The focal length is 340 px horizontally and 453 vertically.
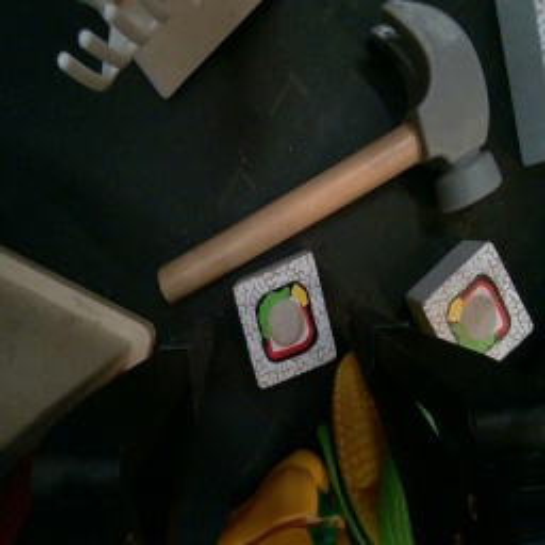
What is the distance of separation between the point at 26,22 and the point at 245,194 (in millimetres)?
130

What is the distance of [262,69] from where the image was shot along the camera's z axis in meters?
0.170

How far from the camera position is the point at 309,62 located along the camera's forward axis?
0.169 meters

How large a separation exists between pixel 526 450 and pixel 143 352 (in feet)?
0.515

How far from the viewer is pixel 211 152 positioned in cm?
17.3

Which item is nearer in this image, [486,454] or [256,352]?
[486,454]

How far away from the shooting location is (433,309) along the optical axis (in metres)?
0.158

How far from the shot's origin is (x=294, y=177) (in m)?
0.173

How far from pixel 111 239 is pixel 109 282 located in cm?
1.7

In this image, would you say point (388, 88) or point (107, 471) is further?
point (388, 88)

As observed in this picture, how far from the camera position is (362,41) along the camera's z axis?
0.168m

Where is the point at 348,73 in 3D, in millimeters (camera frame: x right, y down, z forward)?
(38, -77, 169)

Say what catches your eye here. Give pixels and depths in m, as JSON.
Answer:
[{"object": "hammer", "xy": [320, 203], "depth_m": 0.160}, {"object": "sushi", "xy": [290, 320], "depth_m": 0.161}]

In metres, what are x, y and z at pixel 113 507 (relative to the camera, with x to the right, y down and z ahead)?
(-0.033, 0.036, 0.068)

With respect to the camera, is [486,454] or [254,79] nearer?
[486,454]

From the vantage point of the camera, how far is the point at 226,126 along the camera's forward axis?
17.2cm

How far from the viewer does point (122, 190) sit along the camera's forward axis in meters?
0.176

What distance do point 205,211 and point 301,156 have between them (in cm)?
5.4
